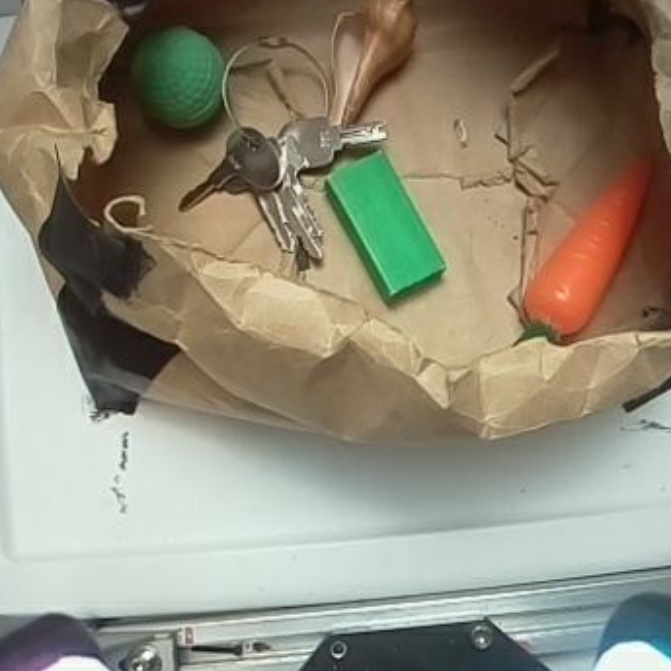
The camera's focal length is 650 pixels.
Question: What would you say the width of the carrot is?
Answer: about 2.3 cm

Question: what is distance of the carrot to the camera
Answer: about 27.3 cm

